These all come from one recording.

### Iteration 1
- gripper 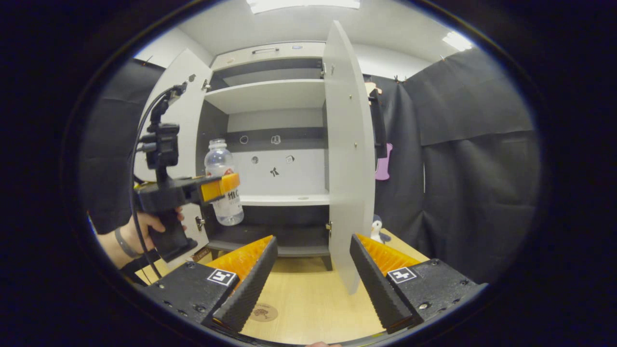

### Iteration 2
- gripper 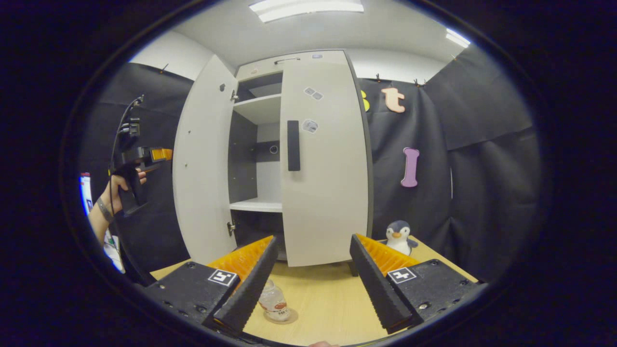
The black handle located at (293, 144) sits 0.400 meters from the camera.
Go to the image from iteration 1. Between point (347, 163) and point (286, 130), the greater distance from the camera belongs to point (286, 130).
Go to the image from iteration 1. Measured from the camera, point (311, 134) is 0.688 meters away.
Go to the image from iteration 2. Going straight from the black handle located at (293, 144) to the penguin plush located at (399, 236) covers 0.593 meters.
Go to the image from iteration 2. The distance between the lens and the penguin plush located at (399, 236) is 0.534 meters.
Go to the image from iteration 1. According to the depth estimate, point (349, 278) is 0.268 meters from the camera.
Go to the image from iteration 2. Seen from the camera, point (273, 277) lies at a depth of 0.494 meters.
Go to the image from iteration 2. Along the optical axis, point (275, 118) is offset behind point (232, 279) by 0.626 meters.
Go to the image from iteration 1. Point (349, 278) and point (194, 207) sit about 0.532 meters from each other.
